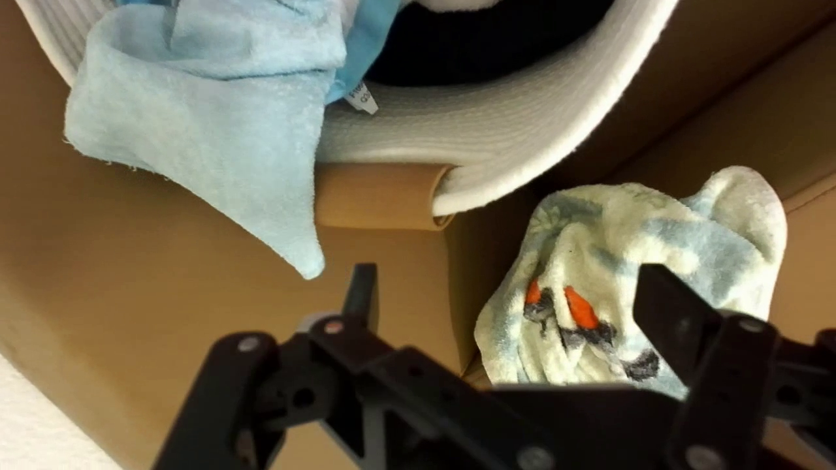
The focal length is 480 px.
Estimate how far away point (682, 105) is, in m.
0.47
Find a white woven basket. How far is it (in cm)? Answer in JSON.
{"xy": [523, 175], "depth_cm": 19.4}
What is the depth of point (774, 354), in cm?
10.4
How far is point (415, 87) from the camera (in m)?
0.39
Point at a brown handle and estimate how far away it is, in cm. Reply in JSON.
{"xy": [379, 195], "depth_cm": 22.9}
